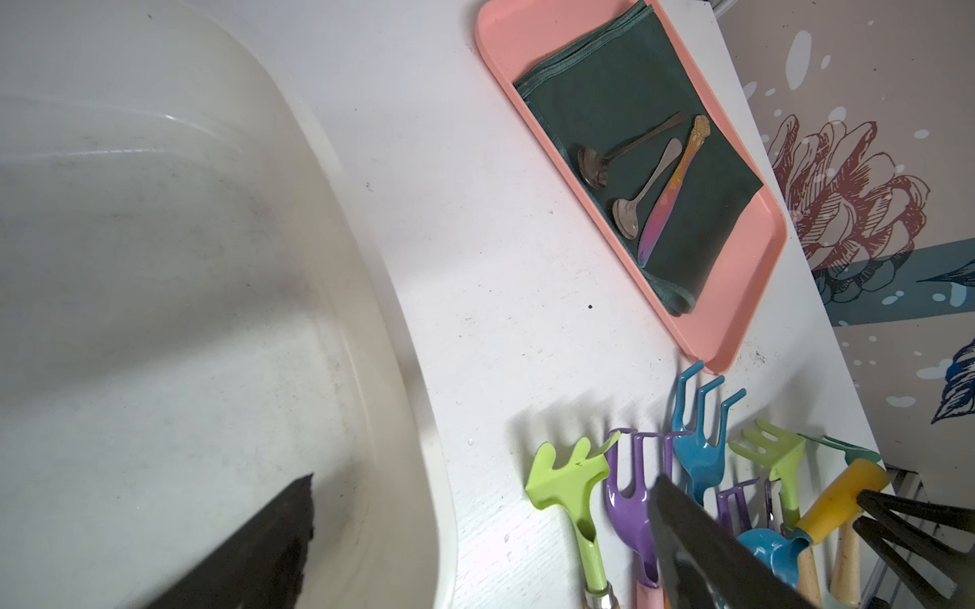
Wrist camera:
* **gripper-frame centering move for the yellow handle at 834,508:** Right 31.4 cm, down 20.6 cm.
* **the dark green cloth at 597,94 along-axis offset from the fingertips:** 31.4 cm.
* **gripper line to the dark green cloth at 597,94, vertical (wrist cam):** Up 10.3 cm.
